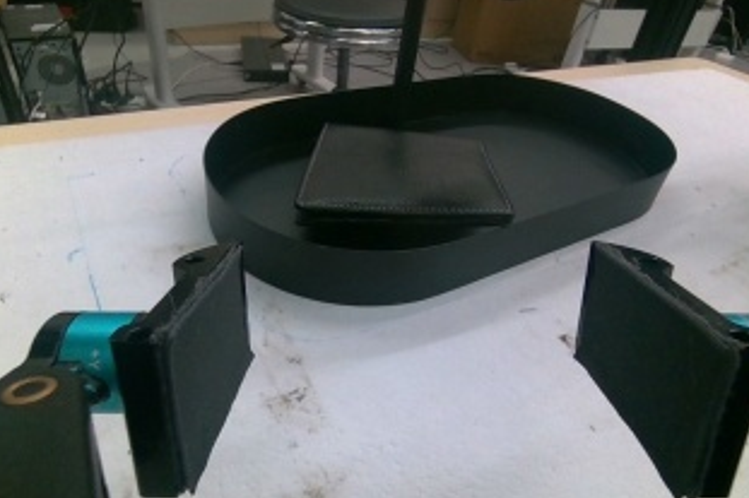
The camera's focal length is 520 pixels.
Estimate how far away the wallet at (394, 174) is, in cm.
26.5
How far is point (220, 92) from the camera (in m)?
1.950
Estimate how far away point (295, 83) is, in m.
2.056
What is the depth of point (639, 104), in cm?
46.7
